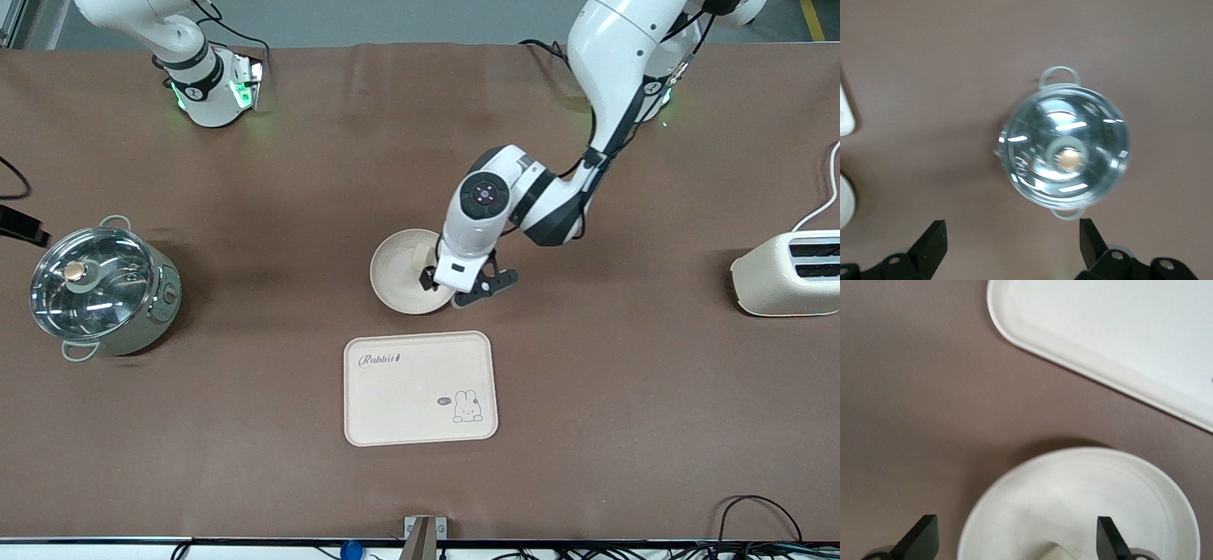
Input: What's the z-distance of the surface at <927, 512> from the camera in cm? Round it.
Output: approx. 23 centimeters
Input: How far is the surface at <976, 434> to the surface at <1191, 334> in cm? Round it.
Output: approx. 18 centimeters
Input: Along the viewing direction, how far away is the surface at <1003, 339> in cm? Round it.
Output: approx. 21 centimeters
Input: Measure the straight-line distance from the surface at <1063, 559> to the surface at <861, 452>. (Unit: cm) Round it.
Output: approx. 19 centimeters
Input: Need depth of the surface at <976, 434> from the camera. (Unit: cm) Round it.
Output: approx. 22 centimeters
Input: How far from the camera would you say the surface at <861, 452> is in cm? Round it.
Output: approx. 22 centimeters
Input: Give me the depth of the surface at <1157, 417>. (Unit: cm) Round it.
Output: approx. 22 centimeters
